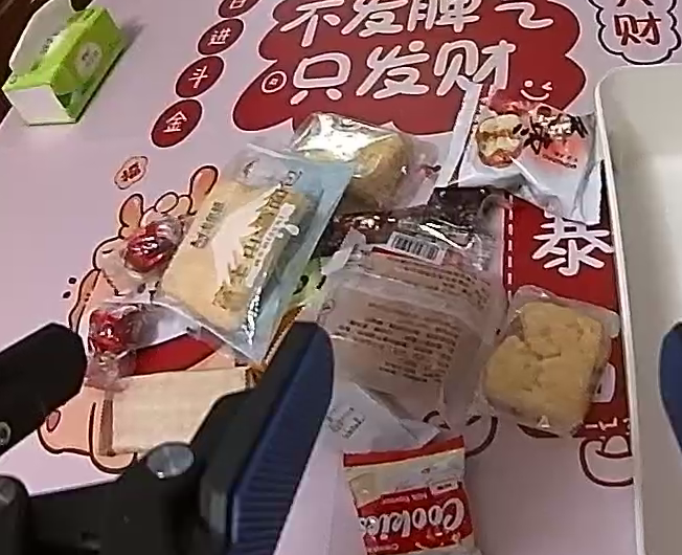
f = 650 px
At what distance from the camera does the surface at (560, 459) appear (inches)? Round it. Digits only. -> 13
Which is farther out, the surface at (171, 526) or the surface at (659, 309)? -> surface at (659, 309)
the camera and the surface at (392, 295) less than 30 inches apart? -> Yes
Between the surface at (282, 449) and the surface at (22, 356), which is nearer the lens? -> surface at (282, 449)
Need depth of the surface at (334, 168) from the camera. Give it in inches. Round it. Digits only. -> 17
What's the straight distance from the surface at (659, 309) over to the surface at (392, 295) (inches)? Round it. Digits only. -> 6
If I drew a straight line from the surface at (22, 356) to the surface at (560, 459), how long would it be (inches)? Round it. Digits only. -> 11
